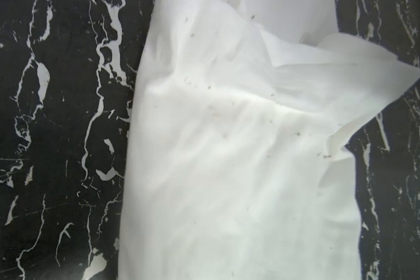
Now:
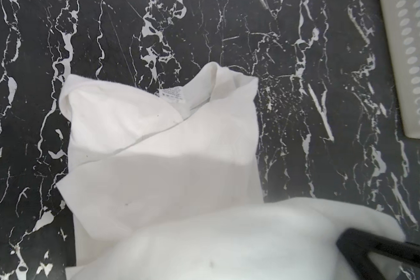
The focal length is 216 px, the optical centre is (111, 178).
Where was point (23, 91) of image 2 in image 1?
[59, 84]
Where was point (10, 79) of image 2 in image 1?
[40, 66]
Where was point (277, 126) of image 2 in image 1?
hidden
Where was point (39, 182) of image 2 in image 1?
[86, 214]
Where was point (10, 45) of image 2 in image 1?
[38, 16]
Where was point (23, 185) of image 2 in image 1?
[65, 220]
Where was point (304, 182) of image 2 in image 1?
[366, 198]
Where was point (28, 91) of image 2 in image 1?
[65, 84]
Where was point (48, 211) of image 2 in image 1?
[99, 254]
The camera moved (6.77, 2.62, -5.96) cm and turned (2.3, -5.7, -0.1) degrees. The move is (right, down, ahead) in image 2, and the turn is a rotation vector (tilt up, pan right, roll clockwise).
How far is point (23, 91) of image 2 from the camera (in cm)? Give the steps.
Same point in image 1: (59, 84)
Lens distortion: small, but non-square pixels can throw off triangulation
Estimated depth ≈ 21.9 cm
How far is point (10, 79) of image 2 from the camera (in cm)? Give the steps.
Same point in image 1: (40, 66)
Lens distortion: small, but non-square pixels can throw off triangulation
Estimated depth ≈ 21.8 cm
